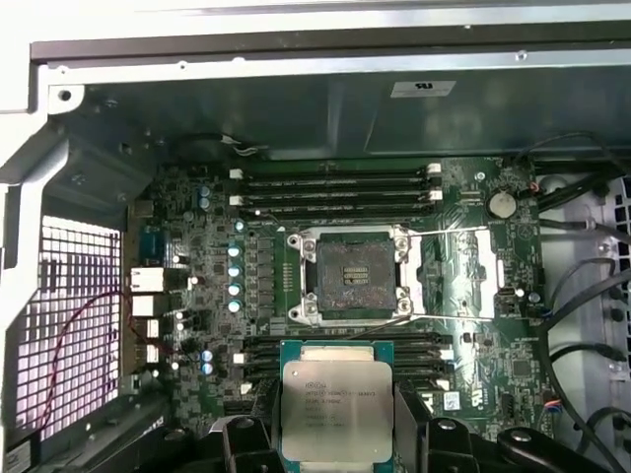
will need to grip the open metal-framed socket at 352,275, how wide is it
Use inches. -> 3.4 in
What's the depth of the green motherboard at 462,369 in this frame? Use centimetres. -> 29.2 cm
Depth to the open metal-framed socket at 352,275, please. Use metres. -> 0.297 m
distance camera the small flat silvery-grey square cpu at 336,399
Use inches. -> 5.9 in
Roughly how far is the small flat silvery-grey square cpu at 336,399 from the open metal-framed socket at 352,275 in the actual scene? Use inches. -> 6.0 in
